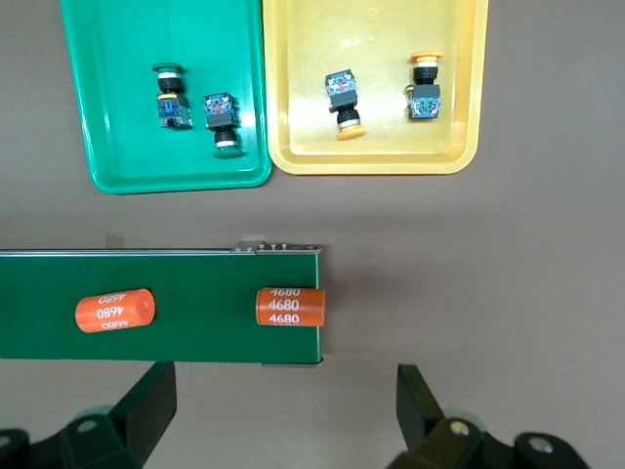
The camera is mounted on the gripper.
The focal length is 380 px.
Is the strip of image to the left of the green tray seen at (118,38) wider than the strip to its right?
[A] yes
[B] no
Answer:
[B]
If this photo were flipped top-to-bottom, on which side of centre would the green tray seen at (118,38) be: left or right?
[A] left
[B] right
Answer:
[A]
